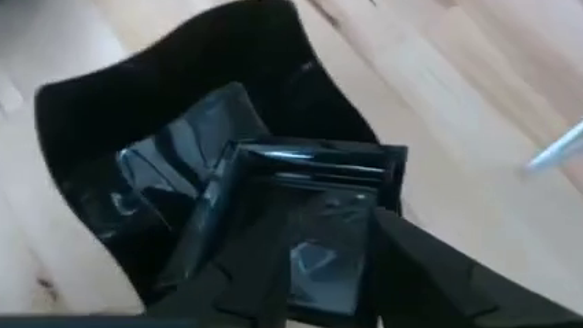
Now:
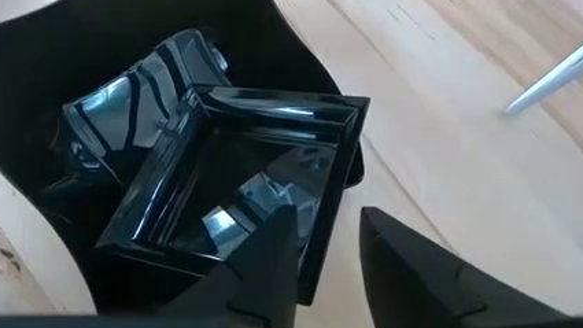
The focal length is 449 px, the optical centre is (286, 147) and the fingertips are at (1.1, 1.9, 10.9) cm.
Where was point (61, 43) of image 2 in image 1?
[126, 90]
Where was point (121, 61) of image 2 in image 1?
[171, 109]
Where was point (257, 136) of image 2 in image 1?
[297, 182]
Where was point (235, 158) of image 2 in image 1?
[276, 203]
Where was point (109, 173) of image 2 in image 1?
[156, 213]
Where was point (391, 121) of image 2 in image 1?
[420, 172]
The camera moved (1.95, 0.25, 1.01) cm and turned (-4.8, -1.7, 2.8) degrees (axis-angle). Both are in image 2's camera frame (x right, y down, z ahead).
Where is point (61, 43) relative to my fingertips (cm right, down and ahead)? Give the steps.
Same point in image 1: (126, 90)
Lens distortion: small
Without the rotation = (126, 90) rotated by (4.8, 1.7, -2.8) degrees = (135, 60)
Parallax in x = 135 − 61 = 74 px
Pixels from centre = 135 − 286 = -151 px
Depth = (focal length × move right − pixels from centre × move ahead) / parallax = (449 × 1.95 − (-151) × 1.01) / 74 = (875.55 − (-152.51)) / 74 = 1028.06 / 74 = 13.9 cm
Right of the camera = (x − centre x) × depth / focal length = (61 − 286) × 13.9 / 449 = -7.0 cm
Down from the camera = (y − centre y) × depth / focal length = (43 − 147) × 13.9 / 449 = -3.2 cm
From the fingertips = (right, down, depth) − fingertips = (-7.0, -3.2, 13.9) − (1.1, 1.9, 10.9) = (-8.1, -5.1, 3.0) cm
Is that point where the fingertips would close? no
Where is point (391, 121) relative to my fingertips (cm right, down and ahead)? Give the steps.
Same point in image 1: (420, 172)
Lens distortion: small
Without the rotation = (420, 172) rotated by (4.8, 1.7, -2.8) degrees = (435, 127)
Parallax in x = 435 − 391 = 44 px
Pixels from centre = 435 − 286 = 149 px
Depth = (focal length × move right − pixels from centre × move ahead) / parallax = (449 × 1.95 − 149 × 1.01) / 44 = (875.55 − 150.49) / 44 = 725.06 / 44 = 16.5 cm
Right of the camera = (x − centre x) × depth / focal length = (391 − 286) × 16.5 / 449 = 3.9 cm
Down from the camera = (y − centre y) × depth / focal length = (121 − 147) × 16.5 / 449 = -1.0 cm
From the fingertips = (right, down, depth) − fingertips = (3.9, -1.0, 16.5) − (1.1, 1.9, 10.9) = (2.8, -2.9, 5.6) cm
Is that point where the fingertips would close? no
